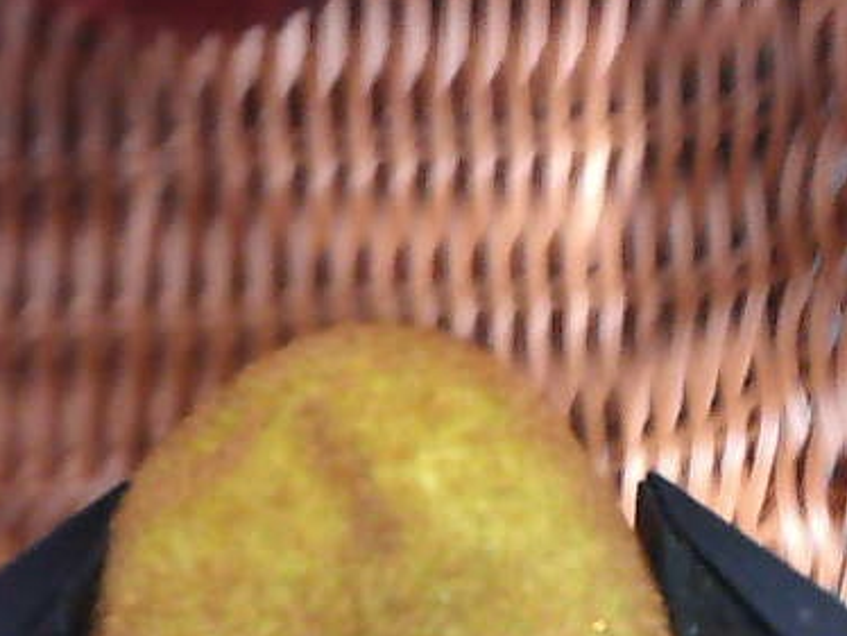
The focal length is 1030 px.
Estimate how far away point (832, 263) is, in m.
0.138
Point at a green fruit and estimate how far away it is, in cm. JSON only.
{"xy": [381, 594], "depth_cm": 9.0}
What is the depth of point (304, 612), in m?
0.090
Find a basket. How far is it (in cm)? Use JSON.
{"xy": [737, 157], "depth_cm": 14.3}
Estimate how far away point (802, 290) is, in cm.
14.2
